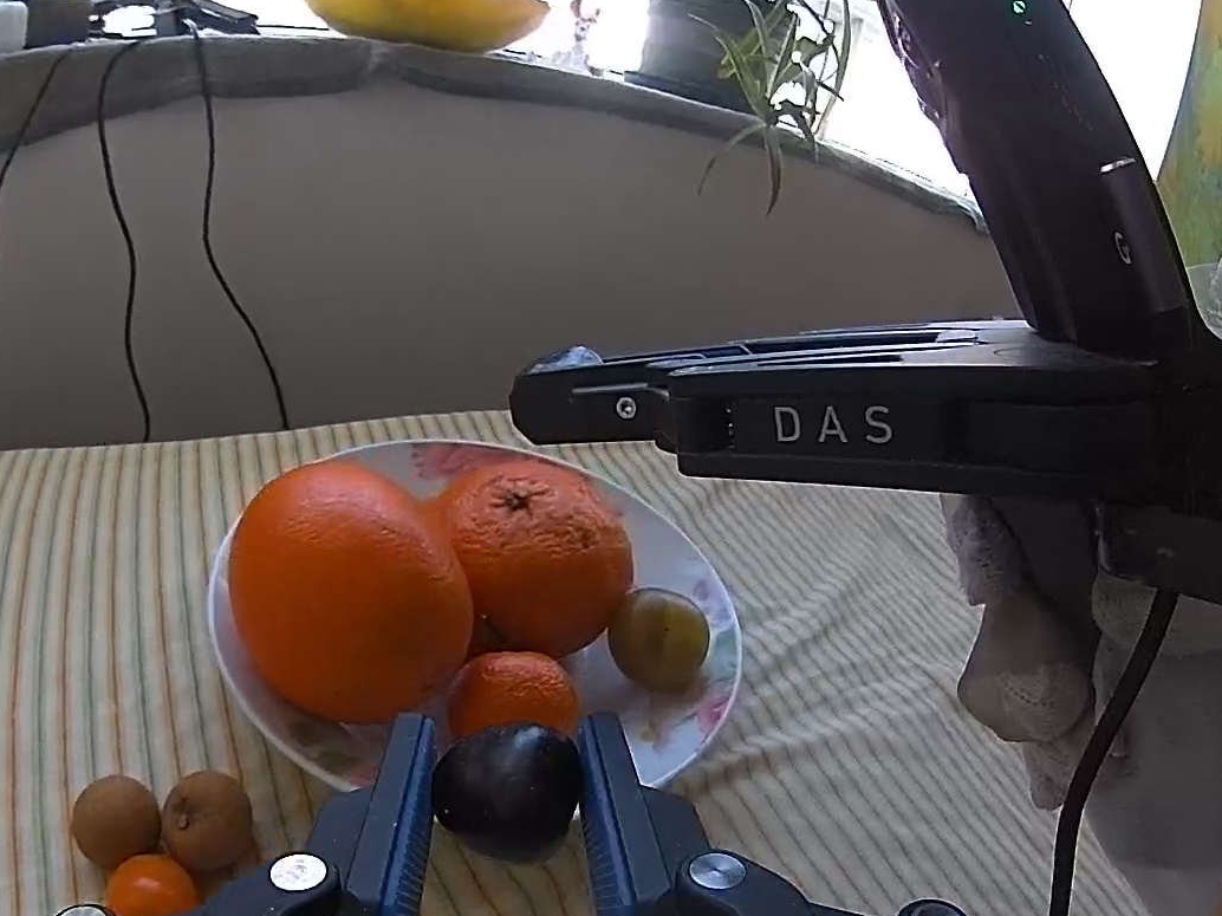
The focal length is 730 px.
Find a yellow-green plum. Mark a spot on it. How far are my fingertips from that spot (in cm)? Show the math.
Where the fingertips would meet: at (506, 734), depth ~ 13.1 cm
Yellow-green plum: at (658, 636), depth ~ 22.2 cm
Ahead = object depth - fingertip depth = 22.2 - 13.1 = 9.1 cm
Right of the fingertips ~ 4.7 cm
Down from the fingertips ~ -0.6 cm
Total distance = sqrt(ahead**2 + right**2 + down**2) = sqrt(9.1**2 + 4.7**2 + (-0.6)**2) = 10.3 cm
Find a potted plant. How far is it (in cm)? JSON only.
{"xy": [741, 15], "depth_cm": 42.8}
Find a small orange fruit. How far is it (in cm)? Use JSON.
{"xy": [153, 885], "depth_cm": 14.8}
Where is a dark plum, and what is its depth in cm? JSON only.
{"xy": [505, 790], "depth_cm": 10.3}
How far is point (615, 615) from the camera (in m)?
0.23
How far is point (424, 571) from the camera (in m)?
0.18
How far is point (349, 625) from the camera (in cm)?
17.2
